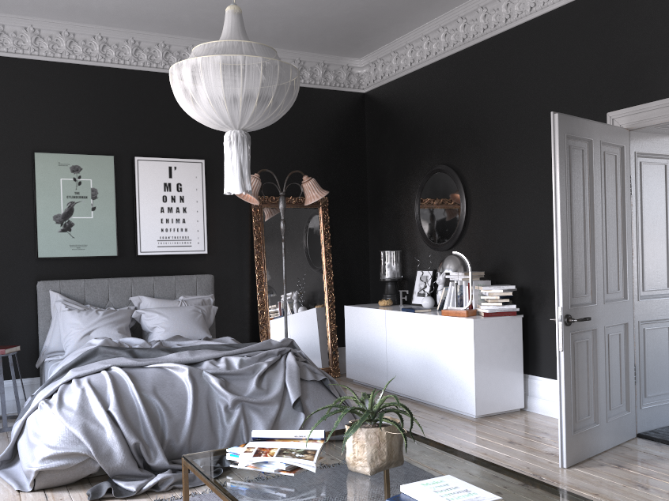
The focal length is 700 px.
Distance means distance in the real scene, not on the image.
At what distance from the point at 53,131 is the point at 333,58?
3346 mm

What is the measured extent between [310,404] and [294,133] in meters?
4.07

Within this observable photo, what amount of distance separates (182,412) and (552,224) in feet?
11.3

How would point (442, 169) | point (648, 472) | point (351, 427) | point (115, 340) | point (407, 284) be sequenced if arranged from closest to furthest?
point (351, 427), point (648, 472), point (115, 340), point (442, 169), point (407, 284)

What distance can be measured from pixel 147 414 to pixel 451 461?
8.35 ft

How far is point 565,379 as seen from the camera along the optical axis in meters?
4.59

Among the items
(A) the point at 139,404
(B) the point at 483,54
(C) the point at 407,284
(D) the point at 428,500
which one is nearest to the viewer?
(D) the point at 428,500

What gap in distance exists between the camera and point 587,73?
5.67 metres

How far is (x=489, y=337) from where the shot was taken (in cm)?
608

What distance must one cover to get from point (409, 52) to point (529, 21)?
186 cm

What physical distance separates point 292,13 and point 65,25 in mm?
2315

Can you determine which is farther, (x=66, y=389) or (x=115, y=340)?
(x=115, y=340)

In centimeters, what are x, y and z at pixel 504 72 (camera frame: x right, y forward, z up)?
(159, 657, 168)

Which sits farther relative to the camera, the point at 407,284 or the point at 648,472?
the point at 407,284

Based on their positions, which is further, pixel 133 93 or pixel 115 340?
pixel 133 93

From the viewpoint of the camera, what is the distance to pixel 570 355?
464 centimetres

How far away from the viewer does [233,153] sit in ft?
13.9

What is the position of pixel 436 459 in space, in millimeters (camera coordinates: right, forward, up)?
(441, 3007, -907)

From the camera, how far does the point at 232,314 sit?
26.5 feet

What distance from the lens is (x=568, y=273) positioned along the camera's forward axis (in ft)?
15.2

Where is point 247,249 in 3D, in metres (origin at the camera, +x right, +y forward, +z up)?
(-1.00, 8.19, 0.01)

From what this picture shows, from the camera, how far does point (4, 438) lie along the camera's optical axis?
237 inches

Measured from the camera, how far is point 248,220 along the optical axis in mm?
8198
